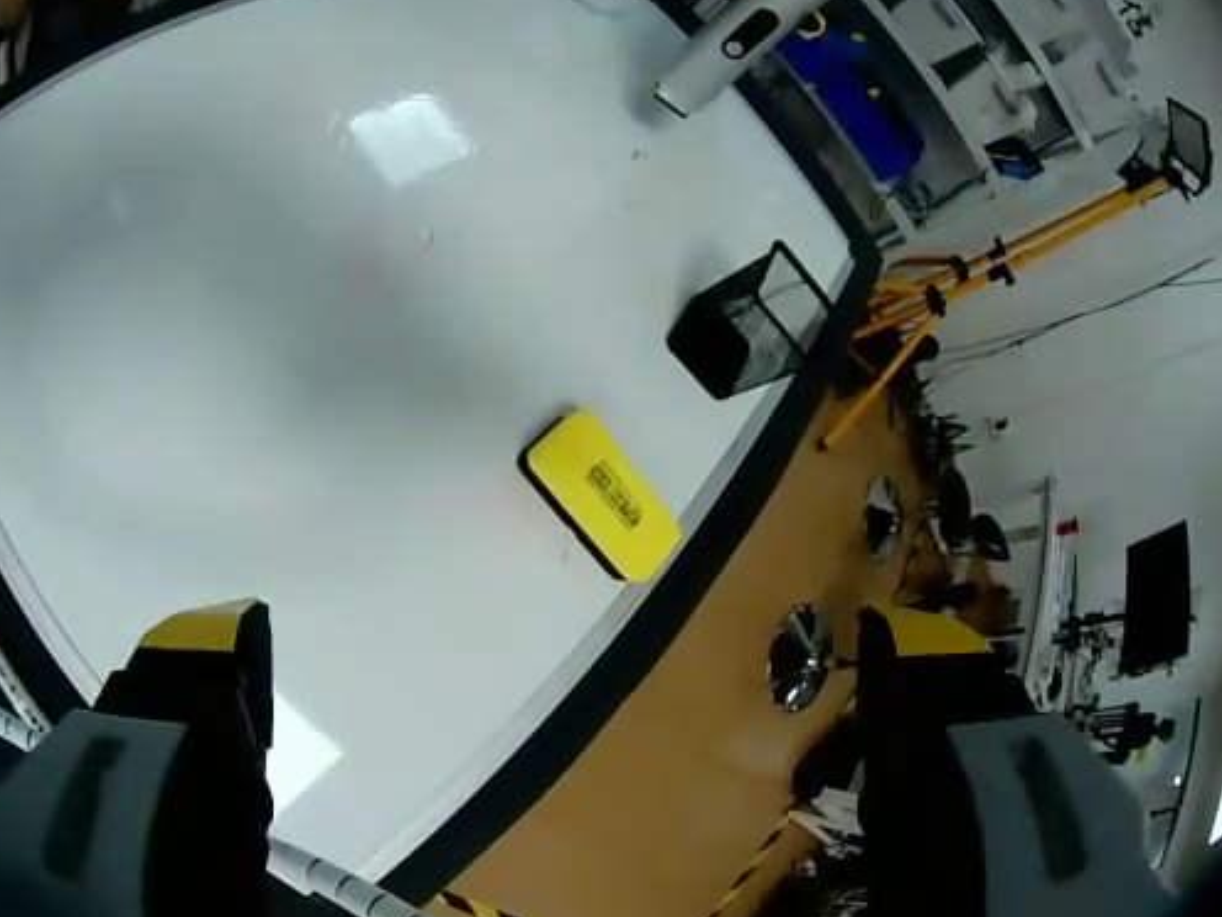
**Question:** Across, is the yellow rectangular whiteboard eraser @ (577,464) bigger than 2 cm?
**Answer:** Yep

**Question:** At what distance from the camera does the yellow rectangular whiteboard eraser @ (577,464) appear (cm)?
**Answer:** Roughly 30.0 cm

